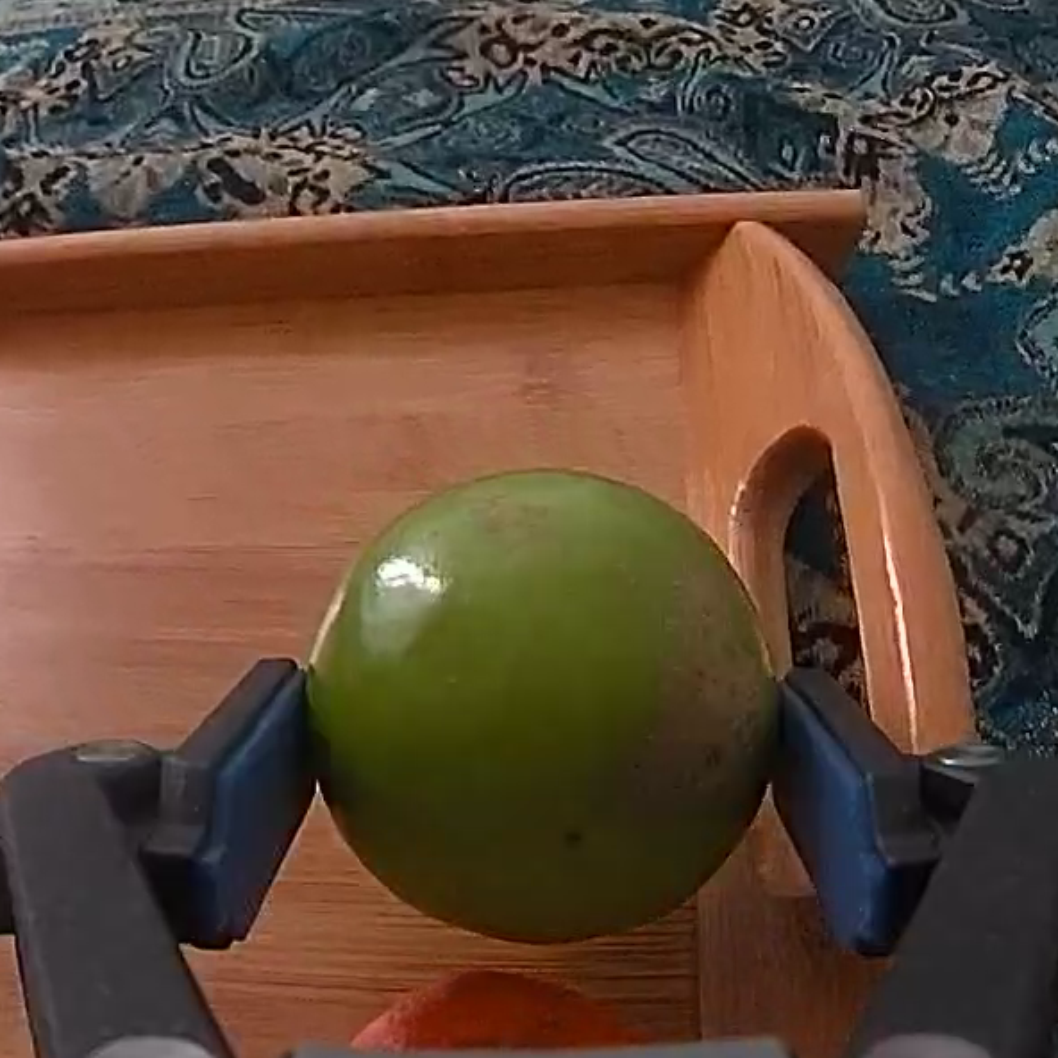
Input: For my lab report, what is the width of the large green round fruit at x=544, y=699? A rough figure will do.
Output: 2 inches
Input: Range to the large green round fruit at x=544, y=699? A rough figure will do.
Output: 5 inches
